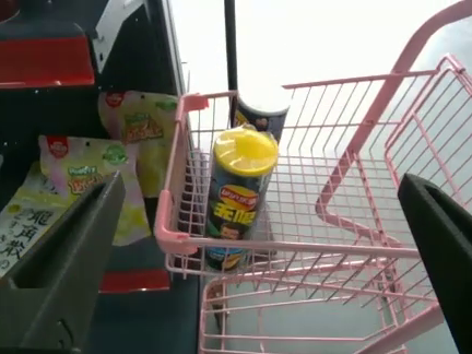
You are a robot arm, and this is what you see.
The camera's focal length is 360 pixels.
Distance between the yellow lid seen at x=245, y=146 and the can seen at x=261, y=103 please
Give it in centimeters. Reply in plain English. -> The yellow lid seen at x=245, y=146 and the can seen at x=261, y=103 are 10.5 centimetres apart.
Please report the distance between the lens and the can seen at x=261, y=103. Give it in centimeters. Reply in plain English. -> From the lens, the can seen at x=261, y=103 is about 45.4 centimetres away.
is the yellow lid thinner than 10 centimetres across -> Yes.
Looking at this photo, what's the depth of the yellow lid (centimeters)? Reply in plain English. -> The yellow lid has a depth from the camera of 37.5 centimetres.
